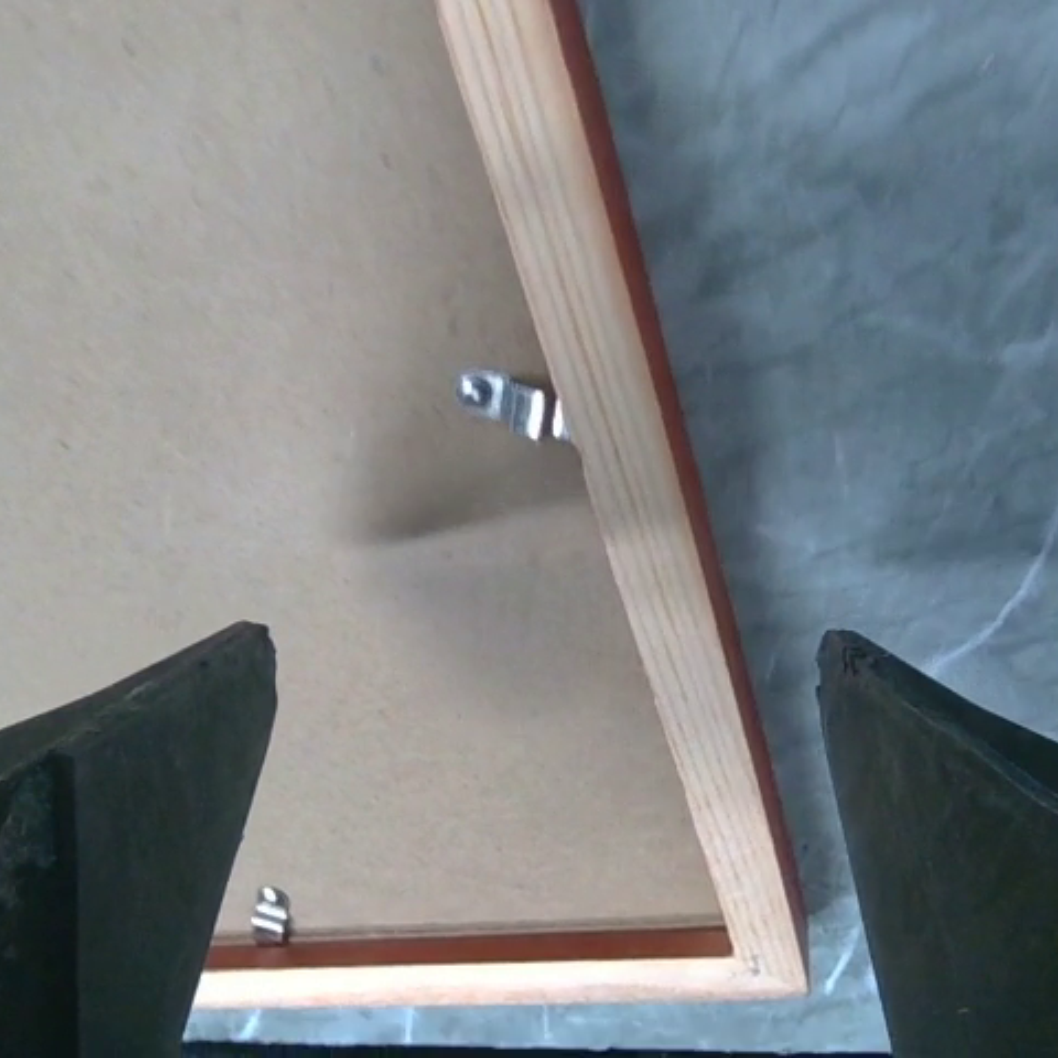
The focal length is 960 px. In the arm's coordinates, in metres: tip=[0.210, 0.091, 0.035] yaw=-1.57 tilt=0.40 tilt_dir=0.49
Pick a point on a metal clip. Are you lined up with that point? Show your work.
Metal clip: at (512, 402)
Where the gripper would land: (579, 552)
Offset right in the picture ≈ -0.011 m
Offset up in the picture ≈ 0.029 m
Picture right, in the arm's axes = (cos(yaw), sin(yaw)) = (cos(-1.57), sin(-1.57)) = (0.001, -1.000)
Picture up, in the arm's axes = (-sin(yaw), cos(yaw)) = (1.000, 0.001)
Move = offset right × picture right + offset up × picture up = -0.011 × (0.001, -1.000) + 0.029 × (1.000, 0.001) = (0.029, 0.011) m
New position = tip + move = (0.210, 0.091) + (0.029, 0.011) = (0.239, 0.102) m
Length of the move = √(0.029² + 0.011²) = 0.031 m
Lined up (within 0.02 m)? 0.031 ≥ 0.02, so no
